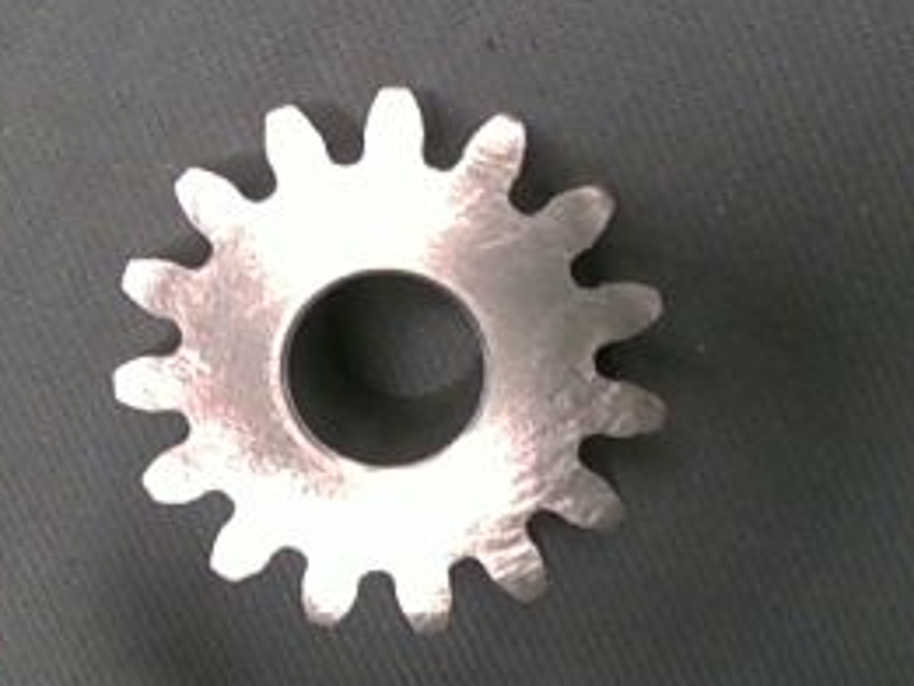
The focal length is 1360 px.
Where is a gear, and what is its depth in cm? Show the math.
Location: (383, 211)
Endpoints: (378, 569), (410, 97)
Size in pixels = sqrt((410 - 378)^2 + (569 - 97)^2) = 473 px
Physical size: about 3.6 cm
Depth = focal length * physical size / size in pixels = 1360 * 3.6 / 473 = 10.4 cm
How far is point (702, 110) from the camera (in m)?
0.121
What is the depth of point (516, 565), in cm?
10.5
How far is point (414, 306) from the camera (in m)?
0.125
